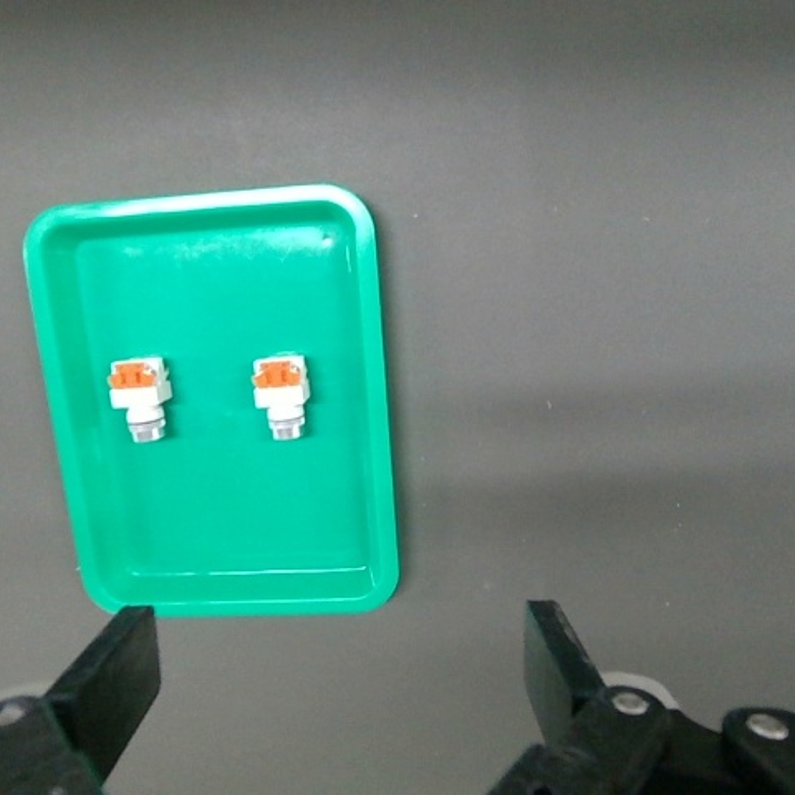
How long is a straight line from the fingertips to the green tray located at (207, 520)? Answer: 40.3 cm
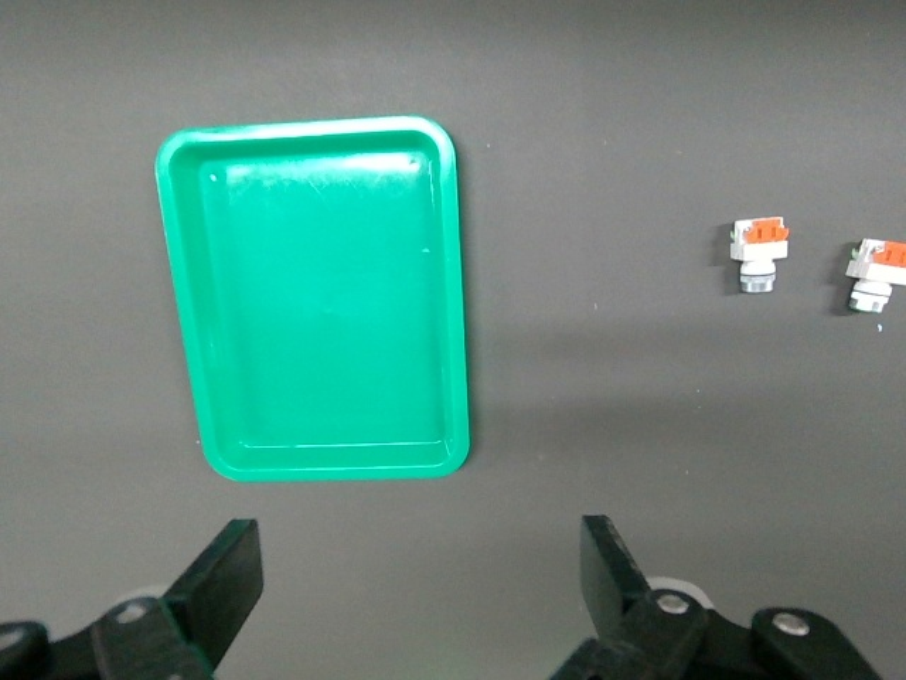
How long is a straight line from the fingertips to the green tray located at (313, 233)? Answer: 40.4 cm
